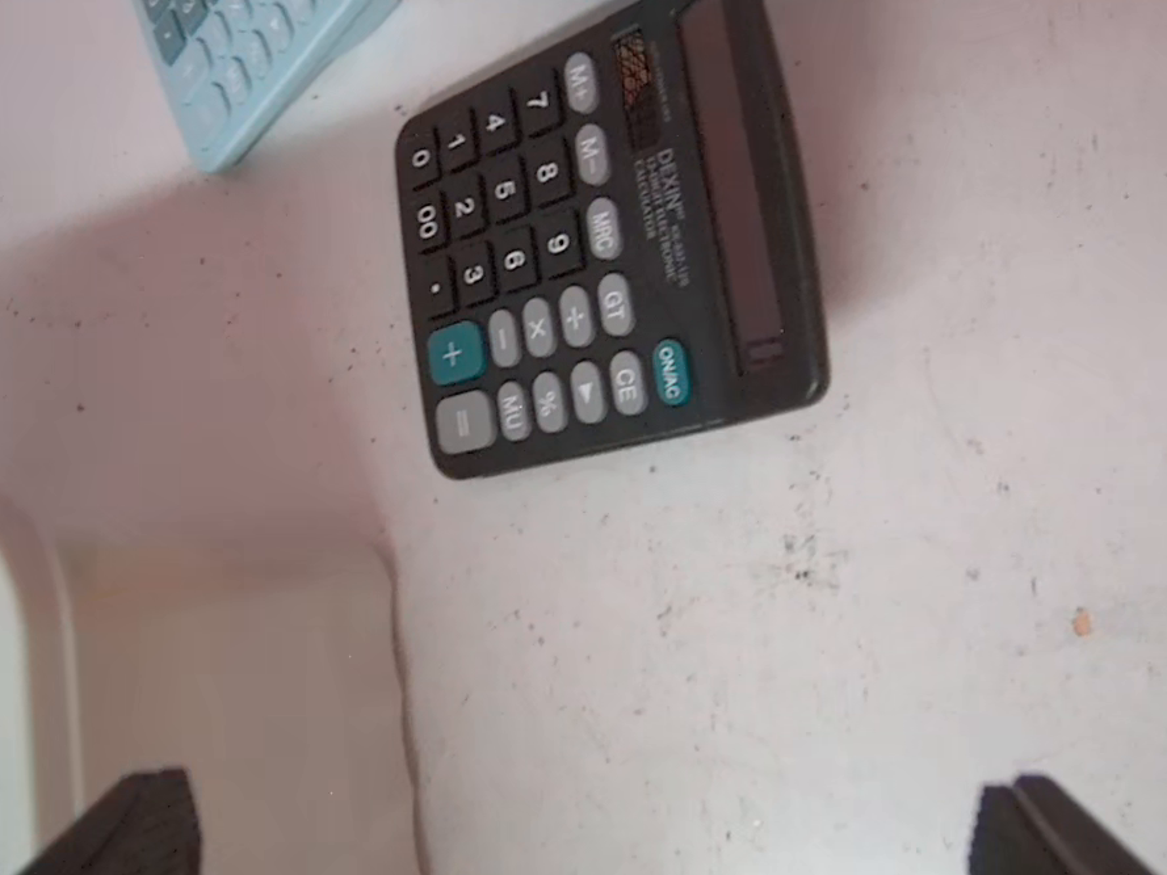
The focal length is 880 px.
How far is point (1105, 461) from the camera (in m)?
0.223
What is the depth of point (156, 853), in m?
0.091
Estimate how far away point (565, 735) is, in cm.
28.0
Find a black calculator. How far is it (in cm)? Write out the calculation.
Pixel: (604, 205)
Edge pixels: (559, 39), (643, 441)
Size in the image = √((643 - 559)² + (441 - 39)²) = 411 px
Physical size ≈ 11.9 cm
Depth = focal length × physical size / size in the image = 880 × 11.9 / 411 = 25.5 cm
